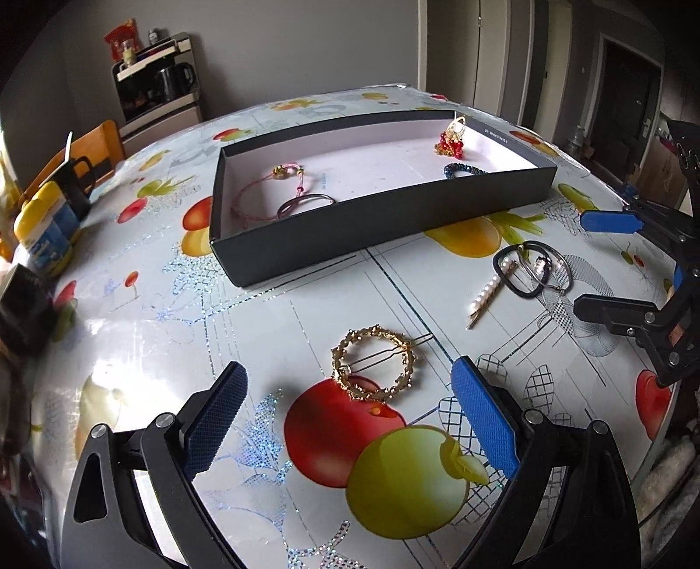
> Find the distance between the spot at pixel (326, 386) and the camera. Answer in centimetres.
It's about 12.1 centimetres away.
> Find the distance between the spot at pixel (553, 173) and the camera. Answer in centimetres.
It's about 18.3 centimetres away.
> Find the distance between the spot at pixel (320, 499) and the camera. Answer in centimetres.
It's about 8.7 centimetres away.
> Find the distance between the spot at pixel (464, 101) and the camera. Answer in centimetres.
It's about 179.4 centimetres away.
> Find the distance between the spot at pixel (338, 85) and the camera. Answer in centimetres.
It's about 117.8 centimetres away.
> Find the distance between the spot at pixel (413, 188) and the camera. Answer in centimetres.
It's about 14.9 centimetres away.
